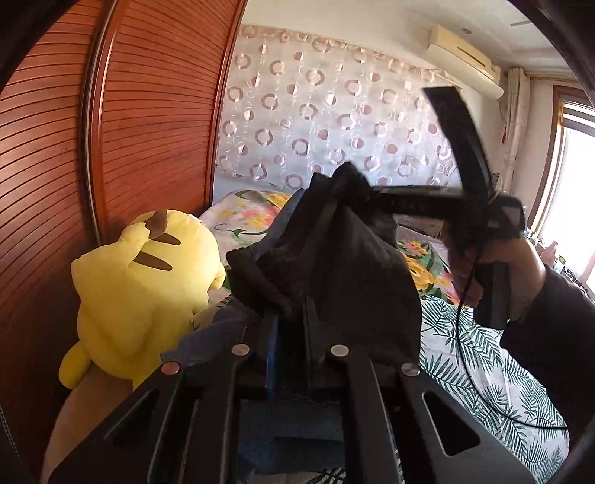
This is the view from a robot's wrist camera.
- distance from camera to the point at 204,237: 47.3 cm
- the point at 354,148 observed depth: 170.7 cm
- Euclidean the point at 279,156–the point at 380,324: 186.4 cm
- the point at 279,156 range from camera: 180.0 cm
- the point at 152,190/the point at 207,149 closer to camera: the point at 152,190
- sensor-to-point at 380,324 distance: 13.9 cm
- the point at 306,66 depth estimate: 138.4 cm
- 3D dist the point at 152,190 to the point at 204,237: 31.0 cm
